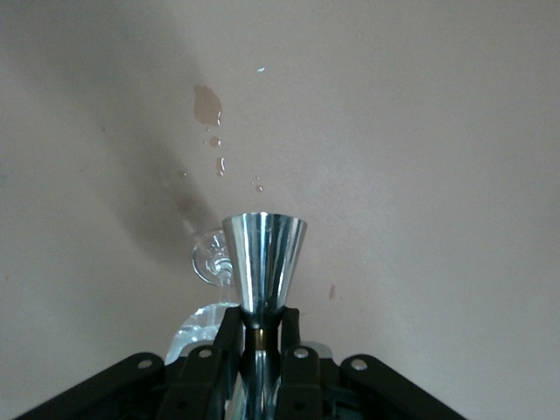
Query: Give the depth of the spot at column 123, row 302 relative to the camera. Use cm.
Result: Roughly 36.1 cm.
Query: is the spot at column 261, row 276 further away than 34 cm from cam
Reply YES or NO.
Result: NO.
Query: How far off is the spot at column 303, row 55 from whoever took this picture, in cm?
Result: Roughly 28.7 cm.
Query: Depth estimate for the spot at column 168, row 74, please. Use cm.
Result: Roughly 27.9 cm.
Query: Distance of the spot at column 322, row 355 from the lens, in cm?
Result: Roughly 12.6 cm.
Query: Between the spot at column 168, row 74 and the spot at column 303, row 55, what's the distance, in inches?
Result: Roughly 4.5 in.
